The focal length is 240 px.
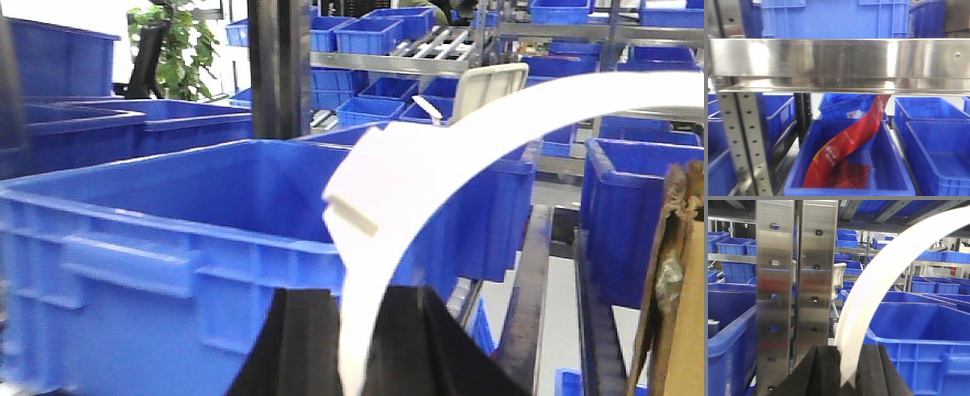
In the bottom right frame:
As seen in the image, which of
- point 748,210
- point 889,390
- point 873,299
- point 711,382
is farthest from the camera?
point 748,210

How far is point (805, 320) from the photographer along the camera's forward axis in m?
0.37

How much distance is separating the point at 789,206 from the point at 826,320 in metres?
0.17

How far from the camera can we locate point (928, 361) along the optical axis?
0.34m

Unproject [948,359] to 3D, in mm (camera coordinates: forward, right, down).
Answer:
(341, 152, 84)

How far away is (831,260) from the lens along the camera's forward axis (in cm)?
33.4

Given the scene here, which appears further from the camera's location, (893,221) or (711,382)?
(893,221)

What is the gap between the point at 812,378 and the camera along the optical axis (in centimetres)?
9.1

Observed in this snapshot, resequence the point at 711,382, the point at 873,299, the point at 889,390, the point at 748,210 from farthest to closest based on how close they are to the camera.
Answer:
the point at 748,210
the point at 711,382
the point at 873,299
the point at 889,390

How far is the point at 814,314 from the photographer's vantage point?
0.37 m

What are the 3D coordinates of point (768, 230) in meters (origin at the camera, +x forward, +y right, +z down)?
(0.303, -0.086, -0.084)

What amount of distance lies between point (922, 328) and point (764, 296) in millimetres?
579

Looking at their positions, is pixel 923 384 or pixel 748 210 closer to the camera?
pixel 923 384

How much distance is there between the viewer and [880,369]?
9.2 centimetres

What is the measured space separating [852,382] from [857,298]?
1.42 inches

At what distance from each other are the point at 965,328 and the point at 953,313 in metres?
0.07

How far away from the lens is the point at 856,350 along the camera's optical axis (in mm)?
102

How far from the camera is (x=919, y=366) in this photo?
13.69 inches

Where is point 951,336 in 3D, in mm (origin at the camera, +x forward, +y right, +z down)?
(683, 312, 106)

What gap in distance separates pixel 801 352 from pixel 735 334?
0.356 feet

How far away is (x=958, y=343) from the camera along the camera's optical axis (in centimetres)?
34.7

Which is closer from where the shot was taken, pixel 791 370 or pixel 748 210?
pixel 791 370

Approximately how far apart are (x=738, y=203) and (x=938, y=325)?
781 mm
